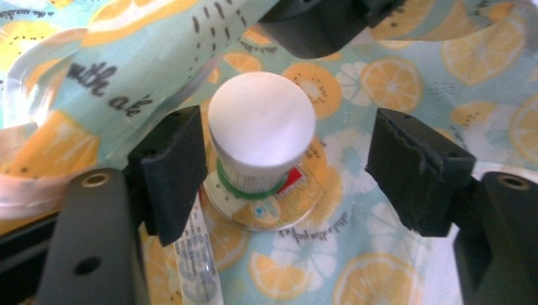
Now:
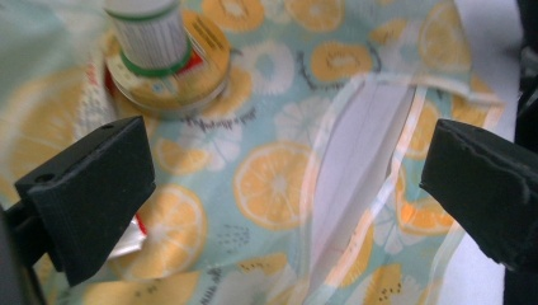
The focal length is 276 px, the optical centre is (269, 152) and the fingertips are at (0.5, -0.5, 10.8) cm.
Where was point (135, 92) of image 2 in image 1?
[236, 216]
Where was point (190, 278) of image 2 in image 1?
out of view
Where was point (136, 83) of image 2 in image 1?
[237, 207]
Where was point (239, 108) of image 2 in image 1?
[332, 215]
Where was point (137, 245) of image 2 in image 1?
out of view
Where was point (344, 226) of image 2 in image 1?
out of view
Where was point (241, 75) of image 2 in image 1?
[330, 176]
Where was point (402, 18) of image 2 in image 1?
[490, 102]
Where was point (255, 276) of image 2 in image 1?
out of view
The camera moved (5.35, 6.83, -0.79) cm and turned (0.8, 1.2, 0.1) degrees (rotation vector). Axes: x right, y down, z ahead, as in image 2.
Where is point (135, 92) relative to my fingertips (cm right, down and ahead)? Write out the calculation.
In image 1: (236, 216)
Lens distortion: small
With the camera's turn undone = (236, 216) rotated by (-0.8, -1.2, -0.1) degrees = (230, 220)
Shift in y = 220 - 92 = 128 px
Pixels from centre = 220 - 152 = 68 px
Depth = (focal length * move down - pixels from centre * move ahead) / shift = (276 * 6.83 - 68 * (-0.79)) / 128 = (1885.08 - (-53.72)) / 128 = 1938.8 / 128 = 15.1 cm
Right of the camera = (x - centre x) * depth / focal length = (135 - 269) * 15.1 / 276 = -7.3 cm
Down from the camera = (y - centre y) * depth / focal length = (92 - 152) * 15.1 / 276 = -3.3 cm
From the fingertips = (right, down, depth) - fingertips = (-7.3, -3.3, 15.1) - (0.5, -0.5, 10.8) = (-7.8, -2.8, 4.3) cm
Between the fingers? no
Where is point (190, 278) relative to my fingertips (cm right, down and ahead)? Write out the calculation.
In image 1: out of view, so can't triangulate
Estimated depth ≈ 11.6 cm
Right of the camera = (x - centre x) * depth / focal length = (190 - 269) * 11.6 / 276 = -3.3 cm
Down from the camera = (y - centre y) * depth / focal length = (278 - 152) * 11.6 / 276 = 5.3 cm
From the fingertips = (right, down, depth) - fingertips = (-3.3, 5.3, 11.6) - (0.5, -0.5, 10.8) = (-3.8, 5.8, 0.8) cm
Between the fingers? no
